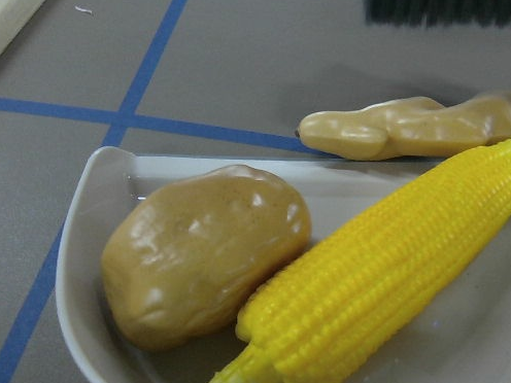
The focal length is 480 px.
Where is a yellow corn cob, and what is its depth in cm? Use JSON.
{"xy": [312, 324], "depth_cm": 17.2}
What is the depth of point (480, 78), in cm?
31.6
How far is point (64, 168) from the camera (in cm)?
26.4
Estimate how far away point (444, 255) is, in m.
0.198
